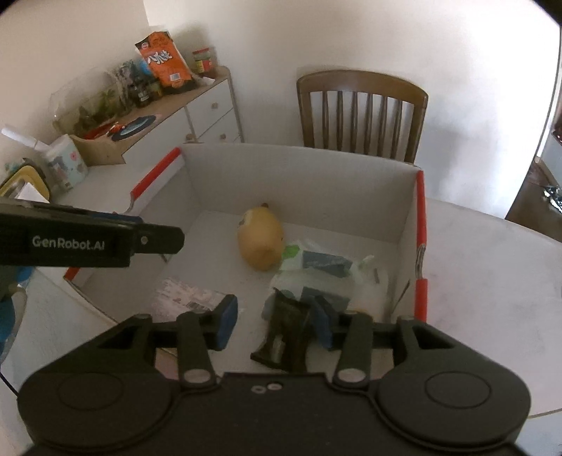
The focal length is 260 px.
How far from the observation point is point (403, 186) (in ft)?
0.744

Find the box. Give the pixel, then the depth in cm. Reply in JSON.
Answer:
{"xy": [419, 217], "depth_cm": 18.0}

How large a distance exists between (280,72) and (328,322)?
38.84 inches

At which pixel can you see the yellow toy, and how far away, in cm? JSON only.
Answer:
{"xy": [260, 241], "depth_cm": 26.3}

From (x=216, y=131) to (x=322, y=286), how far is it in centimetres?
85.8

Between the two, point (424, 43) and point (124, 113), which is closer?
point (424, 43)

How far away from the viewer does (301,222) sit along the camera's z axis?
0.319 m

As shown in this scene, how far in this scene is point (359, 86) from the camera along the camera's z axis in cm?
74.9

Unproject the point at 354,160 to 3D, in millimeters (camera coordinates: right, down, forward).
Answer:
(74, -75, 230)

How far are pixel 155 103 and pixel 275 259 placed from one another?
0.828 m

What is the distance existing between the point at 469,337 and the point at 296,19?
0.965 m

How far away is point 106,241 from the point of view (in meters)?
0.101

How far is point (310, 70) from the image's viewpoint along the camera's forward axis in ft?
2.598

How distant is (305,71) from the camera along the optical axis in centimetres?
80.2

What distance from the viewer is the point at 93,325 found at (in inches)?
10.34

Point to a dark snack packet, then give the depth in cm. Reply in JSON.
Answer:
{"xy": [286, 333], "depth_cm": 20.9}

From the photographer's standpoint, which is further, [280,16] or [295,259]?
[280,16]

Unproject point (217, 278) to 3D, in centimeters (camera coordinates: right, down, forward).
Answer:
(-6.6, 4.3, 29.0)

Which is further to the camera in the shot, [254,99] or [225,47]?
[254,99]

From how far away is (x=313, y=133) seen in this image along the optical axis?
0.929 m
